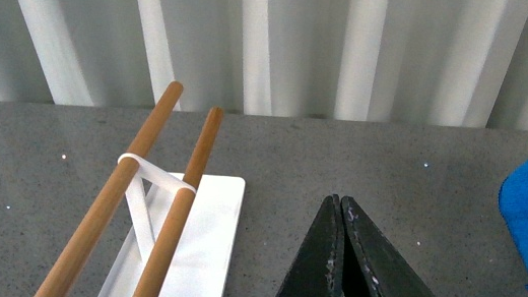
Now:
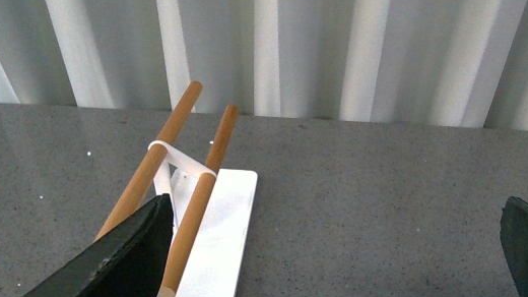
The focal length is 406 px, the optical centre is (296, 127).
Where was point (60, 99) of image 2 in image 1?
[35, 95]
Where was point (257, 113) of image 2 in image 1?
[246, 111]
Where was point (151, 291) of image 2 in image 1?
on the gripper
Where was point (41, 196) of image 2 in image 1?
[8, 206]
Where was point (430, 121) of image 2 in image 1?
[430, 120]
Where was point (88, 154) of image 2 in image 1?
[63, 157]
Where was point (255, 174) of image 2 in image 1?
[242, 181]
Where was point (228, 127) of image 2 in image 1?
[211, 134]
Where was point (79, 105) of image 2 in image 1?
[56, 102]
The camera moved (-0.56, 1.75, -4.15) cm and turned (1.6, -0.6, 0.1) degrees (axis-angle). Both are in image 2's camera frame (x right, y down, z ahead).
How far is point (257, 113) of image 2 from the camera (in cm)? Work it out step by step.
Match in image 1: (246, 111)
Lens distortion: small
Corrected for the turn = (246, 111) rotated by (-1.6, 0.6, -0.1) degrees = (250, 122)
Shift in y = 122 - 113 = 9 px, too small to triangulate
Estimated depth ~ 69.8 cm
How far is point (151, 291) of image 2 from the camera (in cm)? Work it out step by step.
Match in image 1: it moves with the camera, so can't triangulate
Estimated depth ~ 8.9 cm
